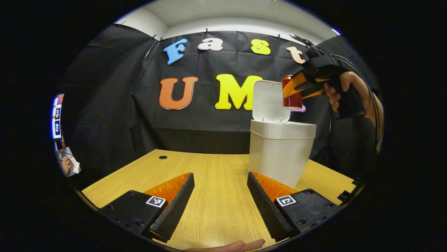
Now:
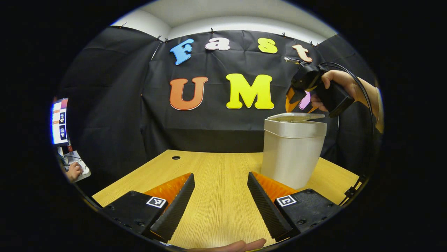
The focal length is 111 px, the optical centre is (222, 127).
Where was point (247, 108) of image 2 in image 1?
[236, 109]
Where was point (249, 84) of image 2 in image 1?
[239, 85]
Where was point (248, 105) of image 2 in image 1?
[237, 106]
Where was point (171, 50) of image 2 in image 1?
[165, 49]
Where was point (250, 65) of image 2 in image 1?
[241, 66]
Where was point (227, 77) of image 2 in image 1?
[218, 77]
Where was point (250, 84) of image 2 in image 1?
[240, 85]
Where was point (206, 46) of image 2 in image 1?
[199, 46]
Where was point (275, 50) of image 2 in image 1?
[268, 51]
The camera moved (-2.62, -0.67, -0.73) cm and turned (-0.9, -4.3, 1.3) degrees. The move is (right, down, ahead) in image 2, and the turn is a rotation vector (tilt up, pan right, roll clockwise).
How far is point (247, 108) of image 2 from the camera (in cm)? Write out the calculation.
In image 1: (236, 109)
Lens distortion: small
With the camera's turn undone = (236, 109) rotated by (0.9, 4.3, -1.3) degrees = (244, 107)
Shift in x = 244 - 247 = -3 px, too small to triangulate
Depth ≈ 72.4 cm
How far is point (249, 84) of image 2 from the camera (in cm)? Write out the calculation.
In image 1: (239, 85)
Lens distortion: too large to triangulate
Depth ≈ 71.6 cm
